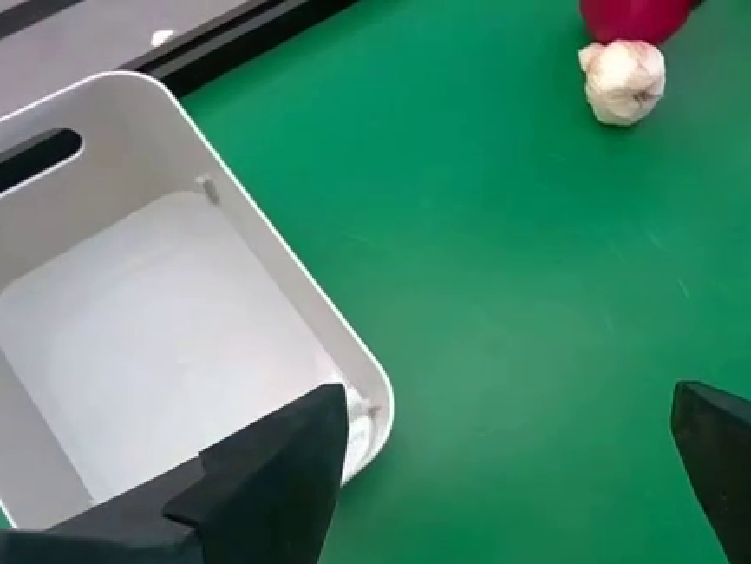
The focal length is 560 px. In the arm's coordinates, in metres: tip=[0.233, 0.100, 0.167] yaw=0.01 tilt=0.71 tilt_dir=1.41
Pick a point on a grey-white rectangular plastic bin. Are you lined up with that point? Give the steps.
Grey-white rectangular plastic bin: at (271, 321)
Spot straight below the gripper: (428, 481)
Error right in the picture ≈ -0.080 m
Error up in the picture ≈ 0.078 m
Picture right, in the arm's axes = (cos(yaw), sin(yaw)) = (cos(0.01), sin(0.01)) = (1.000, 0.010)
Picture up, in the arm's axes = (-sin(yaw), cos(yaw)) = (-0.010, 1.000)
Move = error right · picture right + error up · picture up = -0.080 · (1.000, 0.010) + 0.078 · (-0.010, 1.000) = (-0.081, 0.077) m
Goal = tip + move = (0.233, 0.100) + (-0.081, 0.077) = (0.152, 0.177) m
Length of the move = √((-0.081)² + 0.077²) = 0.112 m
Lined up (within 0.02 m)? 0.112 ≥ 0.02, so no
